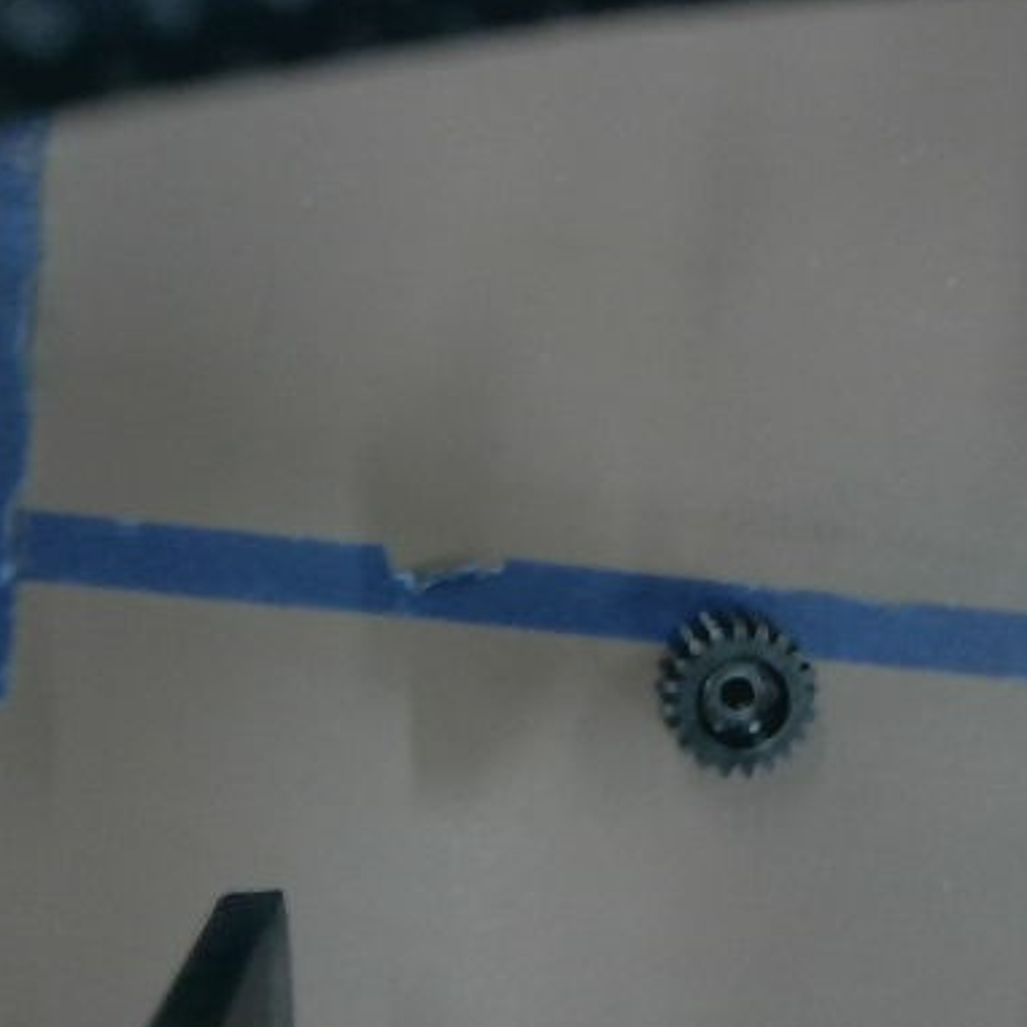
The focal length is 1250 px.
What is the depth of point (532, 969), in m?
0.19
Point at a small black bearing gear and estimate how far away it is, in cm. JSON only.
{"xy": [737, 677], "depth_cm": 17.6}
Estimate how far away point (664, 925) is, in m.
0.19
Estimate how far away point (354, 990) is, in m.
0.18
